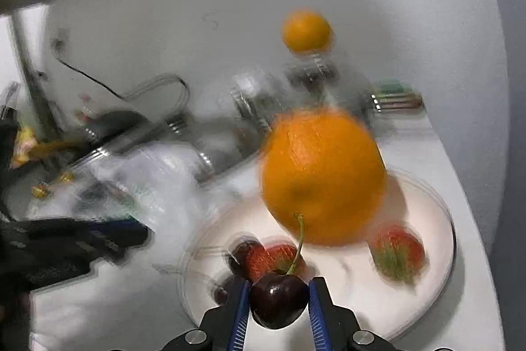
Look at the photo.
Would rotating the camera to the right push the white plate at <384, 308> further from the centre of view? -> No.
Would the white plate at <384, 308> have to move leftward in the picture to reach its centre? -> Yes.
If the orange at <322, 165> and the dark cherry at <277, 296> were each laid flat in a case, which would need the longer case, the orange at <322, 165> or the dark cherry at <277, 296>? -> The orange.
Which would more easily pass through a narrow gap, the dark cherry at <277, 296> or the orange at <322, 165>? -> The dark cherry.
